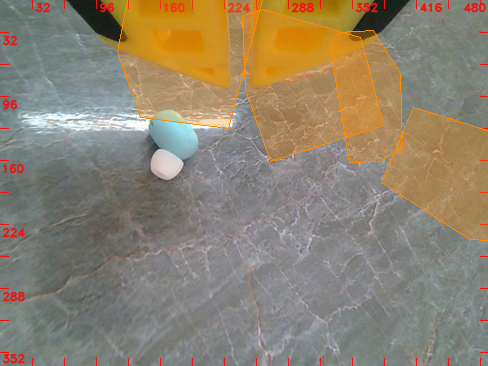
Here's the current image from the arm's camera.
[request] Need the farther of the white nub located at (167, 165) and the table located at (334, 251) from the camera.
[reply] table
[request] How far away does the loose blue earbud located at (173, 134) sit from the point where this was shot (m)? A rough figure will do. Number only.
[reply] 0.12
